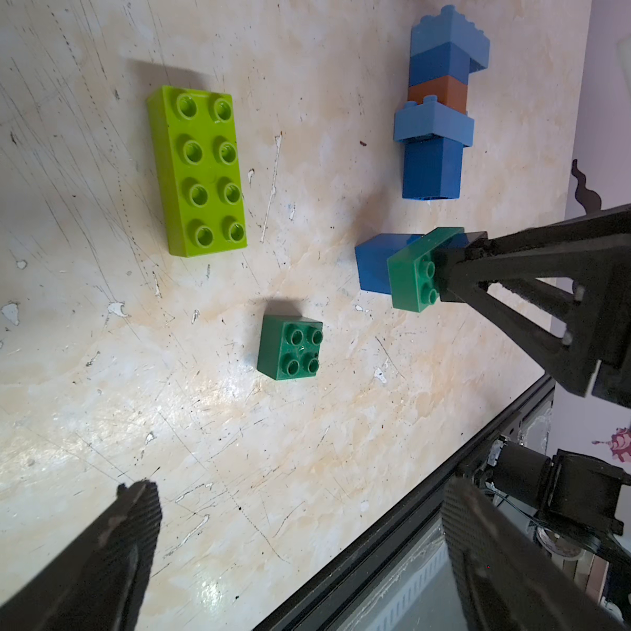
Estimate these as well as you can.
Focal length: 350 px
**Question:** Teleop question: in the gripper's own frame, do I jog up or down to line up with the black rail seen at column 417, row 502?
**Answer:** For pointing at the black rail seen at column 417, row 502, the required vertical shift in the tool frame is down.

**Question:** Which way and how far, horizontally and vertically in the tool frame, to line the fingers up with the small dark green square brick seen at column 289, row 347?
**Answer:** The gripper should go 0.4 cm to the left and 2.2 cm down.

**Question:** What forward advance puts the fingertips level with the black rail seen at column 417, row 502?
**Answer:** 17.8 cm in the pointing direction.

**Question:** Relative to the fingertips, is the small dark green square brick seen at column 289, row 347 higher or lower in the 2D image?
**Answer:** The small dark green square brick seen at column 289, row 347 is higher in the 2D image.

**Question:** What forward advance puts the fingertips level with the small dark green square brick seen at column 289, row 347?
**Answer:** 10.4 cm in the pointing direction.

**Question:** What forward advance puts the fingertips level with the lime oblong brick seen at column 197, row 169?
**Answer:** 9.4 cm in the pointing direction.

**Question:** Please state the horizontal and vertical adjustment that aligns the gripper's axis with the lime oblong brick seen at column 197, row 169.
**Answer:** The alignment correction needed for the lime oblong brick seen at column 197, row 169 in the gripper frame is 4.2 cm to the left and 6.8 cm up.

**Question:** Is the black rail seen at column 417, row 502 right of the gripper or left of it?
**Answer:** For the black rail seen at column 417, row 502, it's right.

